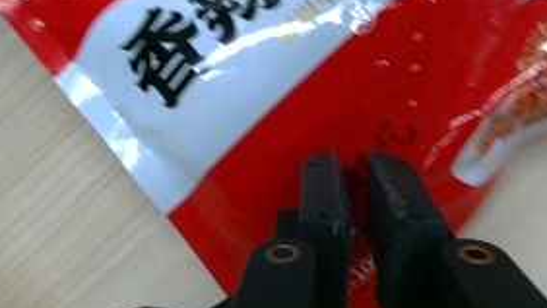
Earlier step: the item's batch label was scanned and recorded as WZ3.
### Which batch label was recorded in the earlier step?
Batch label WZ3.

### Can you tell how far the surface at (105, 72) is from the camera? Answer in a sentence.
Looking through the camera, the surface at (105, 72) is about 4.6 inches away.

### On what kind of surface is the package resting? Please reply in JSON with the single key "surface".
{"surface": "light-coloured surface with a faint wood-like grain"}

### Which sits closer to the camera, the surface at (377, 196) or the surface at (495, 256), in this frame? Answer in a sentence.
Out of the surface at (377, 196) and the surface at (495, 256), closest to the camera is the surface at (495, 256).

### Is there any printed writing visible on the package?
Yes, printed characters are visible on the package.

### Please verify whether the lens is less than 10 inches from the surface at (148, 210). (Y/N)
Y

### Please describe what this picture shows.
The picture shows the black jaws of a gripper positioned over a shiny, printed package that lies on a pale surface.

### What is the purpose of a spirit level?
A spirit level is used to check whether a surface is perfectly horizontal or vertical.

### Find the distance between the bag at (245, 35) and the camera. Answer in a sentence.
From the look of it, the bag at (245, 35) is 4.1 inches from the camera.

